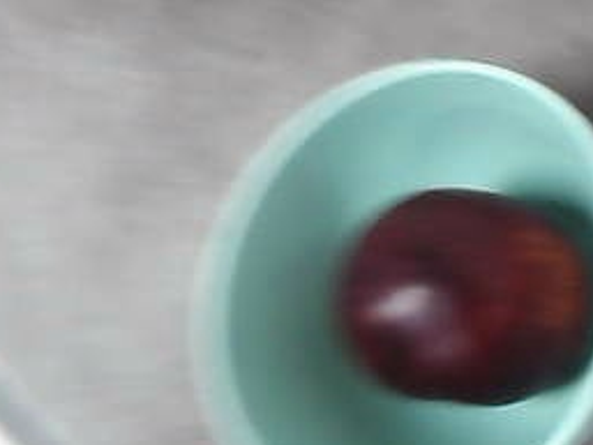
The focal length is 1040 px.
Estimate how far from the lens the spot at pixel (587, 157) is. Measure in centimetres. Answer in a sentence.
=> The camera is separated from the spot at pixel (587, 157) by 23.5 cm.
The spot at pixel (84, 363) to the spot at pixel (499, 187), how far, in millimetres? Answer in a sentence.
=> From the spot at pixel (84, 363) to the spot at pixel (499, 187) it is 175 mm.
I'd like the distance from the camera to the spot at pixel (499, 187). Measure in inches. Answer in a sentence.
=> The spot at pixel (499, 187) sits 11.7 in from the camera.
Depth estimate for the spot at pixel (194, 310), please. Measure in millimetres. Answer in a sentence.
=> From the lens, the spot at pixel (194, 310) is about 370 mm away.
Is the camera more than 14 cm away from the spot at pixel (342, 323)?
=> yes
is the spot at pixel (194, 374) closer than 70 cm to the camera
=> yes
